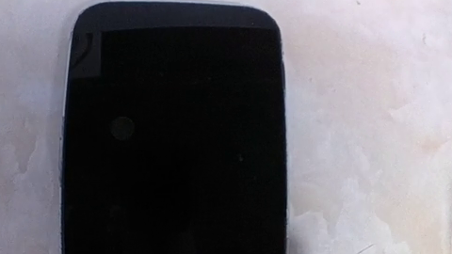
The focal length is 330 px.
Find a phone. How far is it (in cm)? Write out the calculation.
Position in the image: (174, 144)
Edge pixels: (62, 181), (285, 181)
Size in pixels = 285 - 62 = 223 px
Actual size ≈ 7.0 cm
Distance from the camera = focal length · actual size / size in pixels = 330 · 7.0 / 223 = 10.4 cm
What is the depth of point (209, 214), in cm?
9.9
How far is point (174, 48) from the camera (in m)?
0.104
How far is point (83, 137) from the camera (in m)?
0.100
